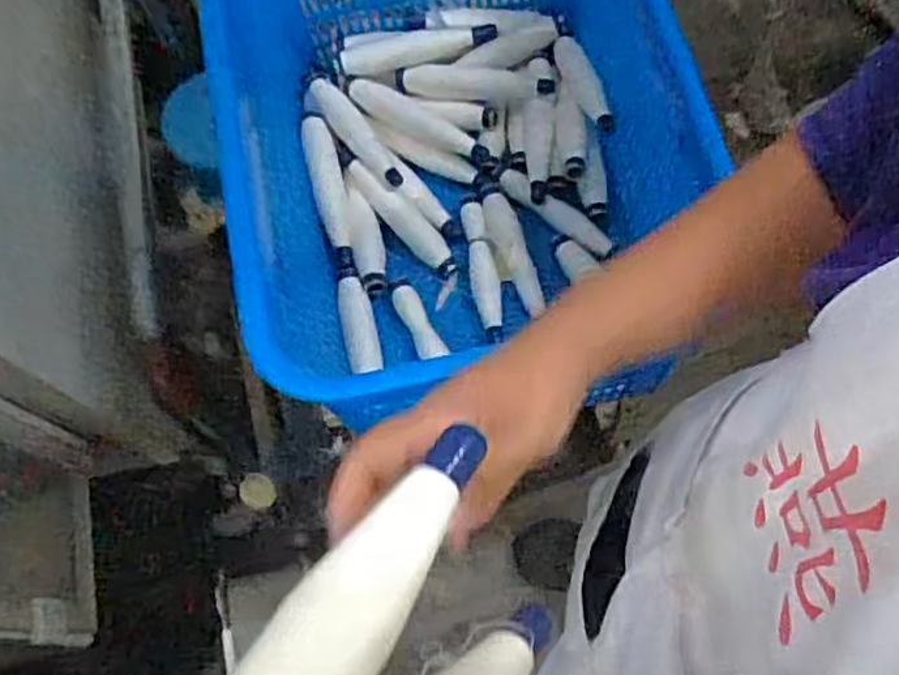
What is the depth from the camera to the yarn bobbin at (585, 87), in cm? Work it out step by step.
Edge pixels: (556, 38), (607, 128)
True span parallel to the image plane ≈ 12.5 cm
Span in pixels = √((607 - 556)² + (128 - 38)²) = 103 px
Focal length ≈ 800 px
Distance = focal length · true span / span in pixels = 800 · 12.5 / 103 = 97.1 cm
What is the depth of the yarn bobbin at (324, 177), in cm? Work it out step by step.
Edge pixels: (310, 114), (344, 257)
True span parallel to the image plane ≈ 17.5 cm
Span in pixels = √((344 - 310)² + (257 - 114)²) = 147 px
Distance = focal length · true span / span in pixels = 800 · 17.5 / 147 = 95.2 cm
